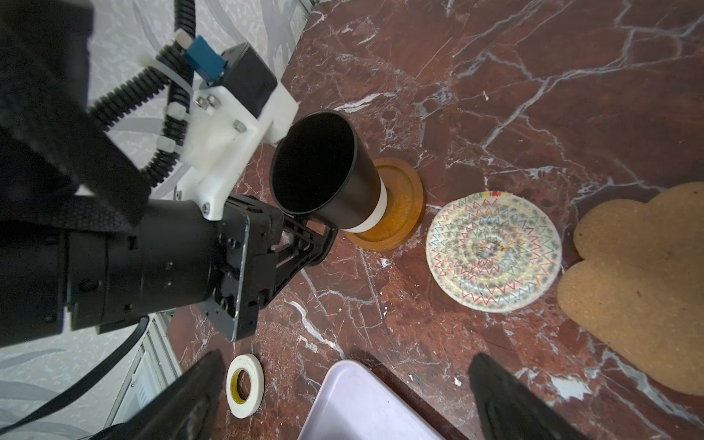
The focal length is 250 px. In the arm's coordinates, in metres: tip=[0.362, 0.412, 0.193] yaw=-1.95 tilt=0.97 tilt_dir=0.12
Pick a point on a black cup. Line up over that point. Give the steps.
Black cup: at (345, 197)
Going straight down, the gripper lands at: (448, 334)
Gap right in the image ≈ -0.038 m
Gap up in the image ≈ 0.098 m
Image right, in the arm's axes = (cos(yaw), sin(yaw)) = (cos(-1.95), sin(-1.95)) = (-0.370, -0.929)
Image up, in the arm's axes = (-sin(yaw), cos(yaw)) = (0.929, -0.370)
Move = gap right × image right + gap up × image up = -0.038 × (-0.370, -0.929) + 0.098 × (0.929, -0.370) = (0.105, -0.001) m
Goal = tip + move = (0.362, 0.412) + (0.105, -0.001) = (0.467, 0.411) m
Distance to move = √(0.105² + (-0.001)²) = 0.105 m
Already lined up (within 0.02 m)? 0.105 ≥ 0.02, so no
